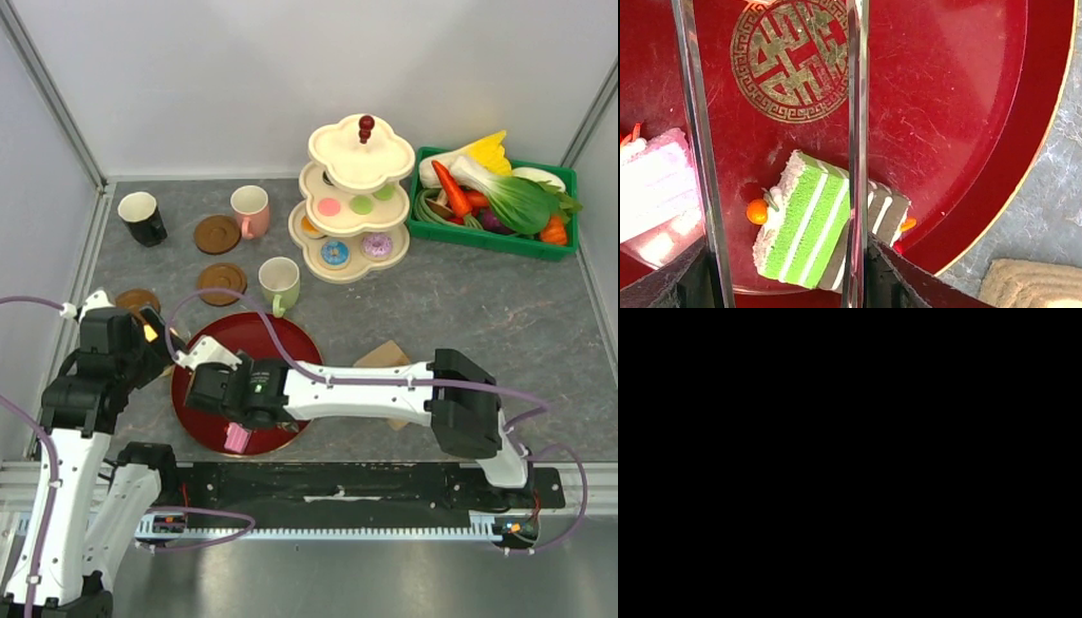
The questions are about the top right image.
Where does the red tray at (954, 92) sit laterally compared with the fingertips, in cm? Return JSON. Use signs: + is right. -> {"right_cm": 9.8}
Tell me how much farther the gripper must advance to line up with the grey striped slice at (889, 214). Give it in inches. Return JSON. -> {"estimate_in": 2.0}
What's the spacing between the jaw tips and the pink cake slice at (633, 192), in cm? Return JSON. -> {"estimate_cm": 8.1}
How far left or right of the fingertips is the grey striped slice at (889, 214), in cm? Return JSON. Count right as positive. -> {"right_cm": 5.5}
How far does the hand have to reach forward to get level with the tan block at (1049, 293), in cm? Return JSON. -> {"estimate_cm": 2.9}
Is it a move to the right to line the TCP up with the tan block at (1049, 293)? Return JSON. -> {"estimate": true}
